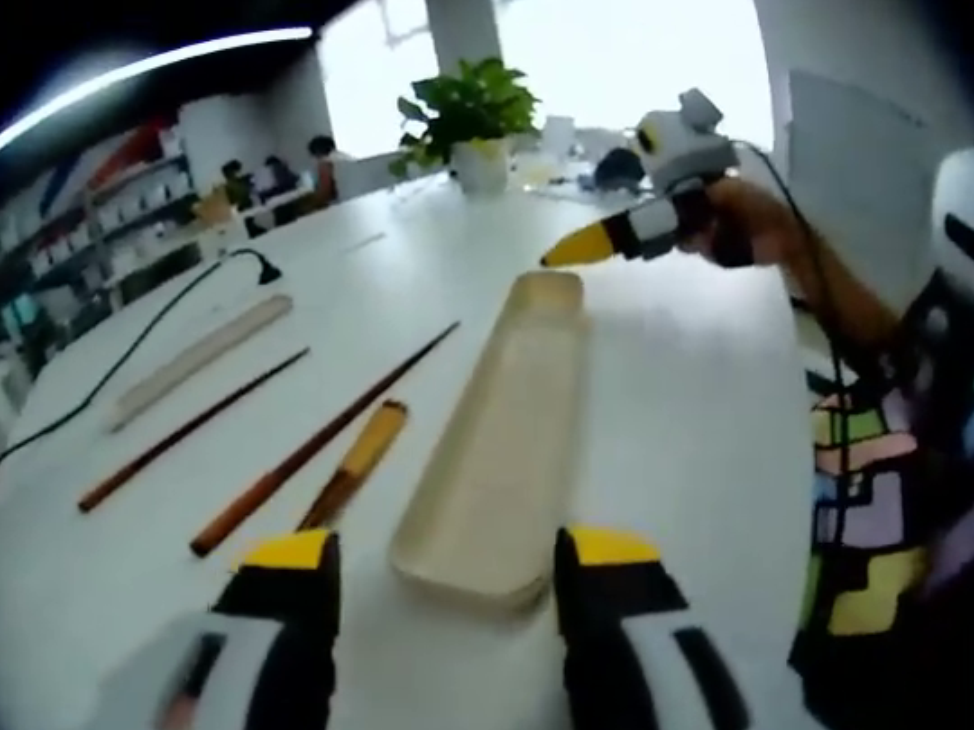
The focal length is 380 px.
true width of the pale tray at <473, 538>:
0.06 m
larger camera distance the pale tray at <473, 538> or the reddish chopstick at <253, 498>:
the reddish chopstick
